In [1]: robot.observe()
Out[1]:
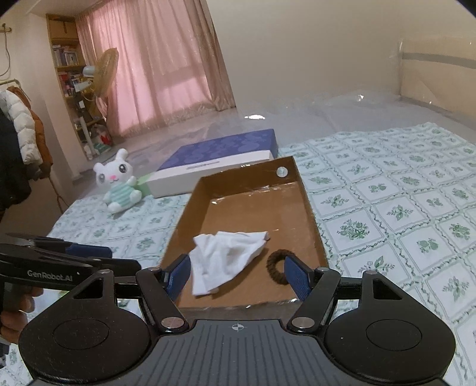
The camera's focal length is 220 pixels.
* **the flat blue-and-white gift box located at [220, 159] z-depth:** 57.8cm
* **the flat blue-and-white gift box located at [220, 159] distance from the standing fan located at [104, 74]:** 153.5cm
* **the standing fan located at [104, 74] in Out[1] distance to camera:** 130.1cm
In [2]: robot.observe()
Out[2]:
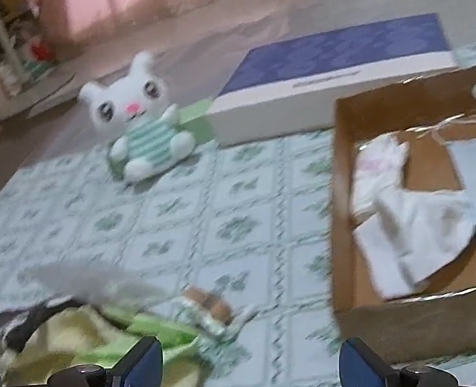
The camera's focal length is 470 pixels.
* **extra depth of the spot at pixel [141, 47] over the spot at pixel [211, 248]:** 126.0cm
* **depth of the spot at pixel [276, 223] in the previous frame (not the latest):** 39.2cm
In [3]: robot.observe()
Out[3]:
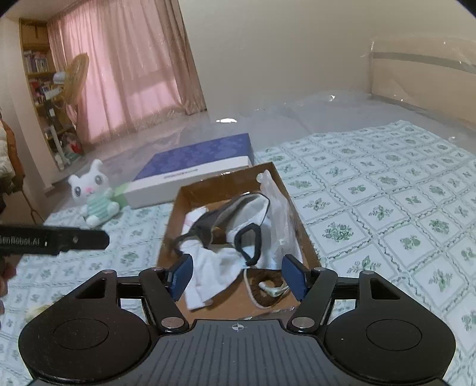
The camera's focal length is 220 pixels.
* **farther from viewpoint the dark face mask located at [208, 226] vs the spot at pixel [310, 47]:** the spot at pixel [310, 47]
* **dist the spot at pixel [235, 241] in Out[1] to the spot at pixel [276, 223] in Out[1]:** 9.7cm
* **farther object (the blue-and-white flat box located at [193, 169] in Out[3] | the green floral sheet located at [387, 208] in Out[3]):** the blue-and-white flat box
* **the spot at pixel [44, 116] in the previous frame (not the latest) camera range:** 162.9cm
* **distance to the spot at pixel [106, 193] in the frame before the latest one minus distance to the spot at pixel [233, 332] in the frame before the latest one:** 31.8cm
